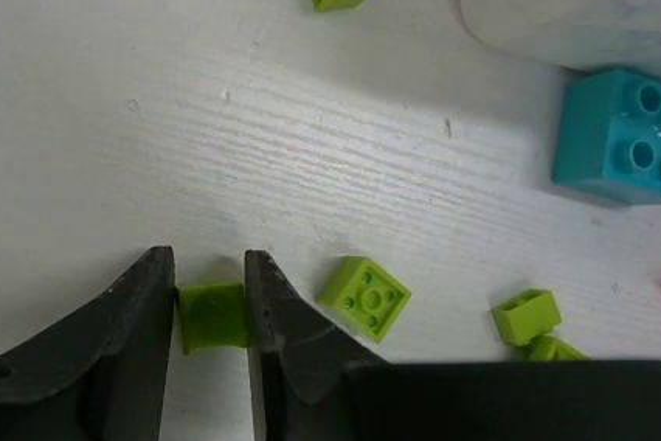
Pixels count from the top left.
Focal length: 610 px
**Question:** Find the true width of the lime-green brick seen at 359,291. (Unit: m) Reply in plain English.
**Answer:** It's about 0.02 m across.

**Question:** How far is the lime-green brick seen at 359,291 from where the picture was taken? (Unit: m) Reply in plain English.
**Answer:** The lime-green brick seen at 359,291 sits about 0.15 m away.

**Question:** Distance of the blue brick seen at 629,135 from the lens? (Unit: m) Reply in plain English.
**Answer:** The blue brick seen at 629,135 sits about 0.17 m away.

